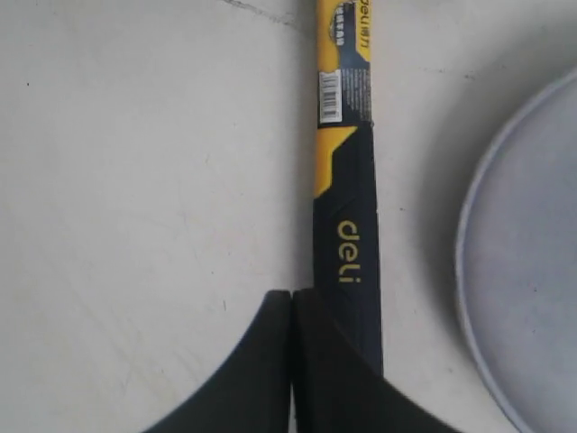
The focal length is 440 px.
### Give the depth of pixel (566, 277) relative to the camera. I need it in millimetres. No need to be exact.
199 mm

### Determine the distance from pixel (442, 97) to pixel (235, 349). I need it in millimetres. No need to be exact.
168 mm

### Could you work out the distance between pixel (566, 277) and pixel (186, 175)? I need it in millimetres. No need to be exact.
181 mm

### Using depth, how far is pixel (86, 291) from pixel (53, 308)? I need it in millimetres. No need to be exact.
19 mm

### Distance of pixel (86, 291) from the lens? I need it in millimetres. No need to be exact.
223 mm

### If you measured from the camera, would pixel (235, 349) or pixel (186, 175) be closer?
pixel (235, 349)

